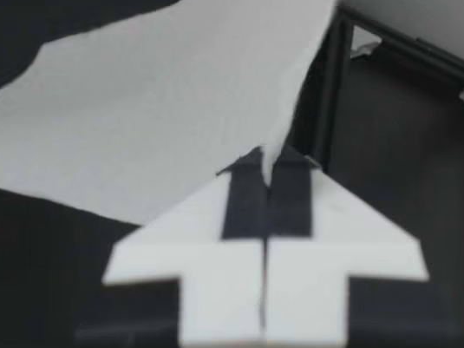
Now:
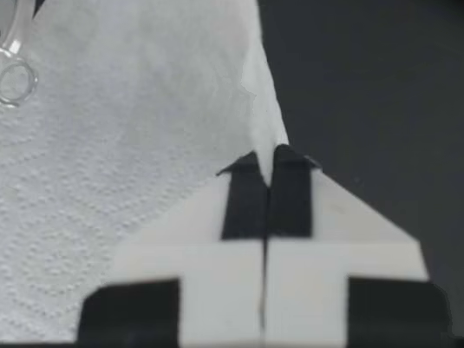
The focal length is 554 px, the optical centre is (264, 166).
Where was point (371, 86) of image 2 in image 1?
out of view
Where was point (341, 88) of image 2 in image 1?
out of view
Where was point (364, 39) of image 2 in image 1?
out of view
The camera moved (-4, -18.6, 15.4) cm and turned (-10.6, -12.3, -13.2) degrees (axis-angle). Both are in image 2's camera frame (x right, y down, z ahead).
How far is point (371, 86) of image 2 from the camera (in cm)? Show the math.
In image 1: out of view, so can't triangulate
Depth by eye ≈ 23.3 cm
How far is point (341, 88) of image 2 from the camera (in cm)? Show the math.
In image 1: out of view, so can't triangulate
Depth by eye ≈ 22.8 cm
